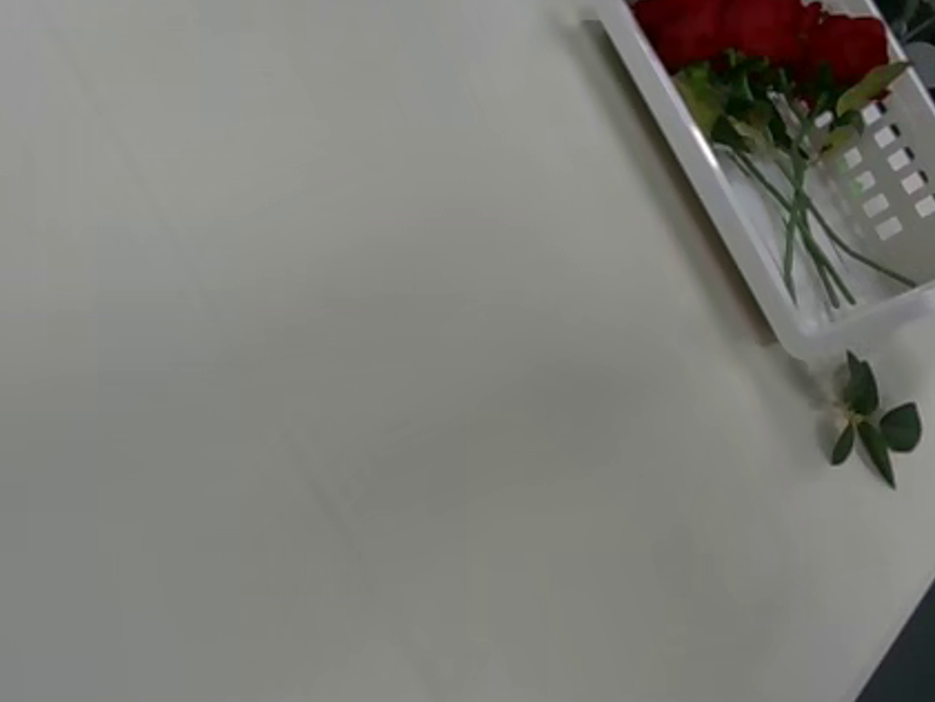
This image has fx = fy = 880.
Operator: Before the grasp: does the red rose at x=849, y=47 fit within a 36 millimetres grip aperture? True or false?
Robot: false
